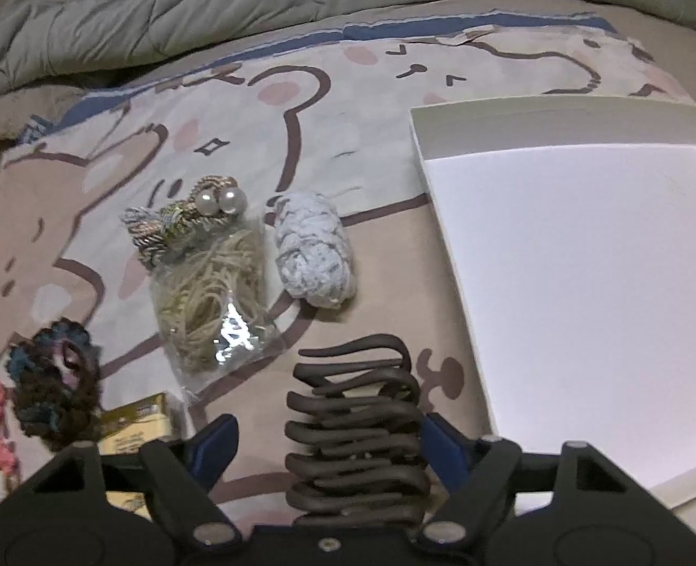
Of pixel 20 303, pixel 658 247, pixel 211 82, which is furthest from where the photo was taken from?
pixel 211 82

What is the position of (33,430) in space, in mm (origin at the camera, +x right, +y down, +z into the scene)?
(-207, 91, 182)

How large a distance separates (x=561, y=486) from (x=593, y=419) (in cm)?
13.4

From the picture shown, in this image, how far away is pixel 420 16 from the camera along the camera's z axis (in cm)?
43.9

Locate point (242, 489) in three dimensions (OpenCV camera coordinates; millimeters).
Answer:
(-55, 107, 180)

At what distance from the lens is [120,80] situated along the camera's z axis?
1.765ft

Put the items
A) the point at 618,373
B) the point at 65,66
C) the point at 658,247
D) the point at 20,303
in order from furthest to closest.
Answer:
the point at 65,66, the point at 20,303, the point at 658,247, the point at 618,373

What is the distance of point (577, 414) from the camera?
0.167m

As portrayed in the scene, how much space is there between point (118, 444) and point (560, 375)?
258mm

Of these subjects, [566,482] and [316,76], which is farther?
[316,76]

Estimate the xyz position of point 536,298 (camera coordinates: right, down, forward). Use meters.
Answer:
(0.107, 0.007, 0.205)

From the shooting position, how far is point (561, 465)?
72mm

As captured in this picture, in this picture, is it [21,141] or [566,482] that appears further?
[21,141]

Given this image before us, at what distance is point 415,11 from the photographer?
45.6cm

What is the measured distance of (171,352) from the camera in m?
0.220

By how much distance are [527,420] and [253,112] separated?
0.344 metres

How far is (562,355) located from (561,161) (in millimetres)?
151

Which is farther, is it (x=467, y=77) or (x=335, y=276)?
(x=467, y=77)

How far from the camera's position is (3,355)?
265 mm

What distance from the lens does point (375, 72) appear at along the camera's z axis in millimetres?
356

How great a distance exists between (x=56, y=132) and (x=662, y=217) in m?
0.695

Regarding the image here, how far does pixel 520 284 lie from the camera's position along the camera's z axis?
210 mm

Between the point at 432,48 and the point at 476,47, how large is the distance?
0.164 ft
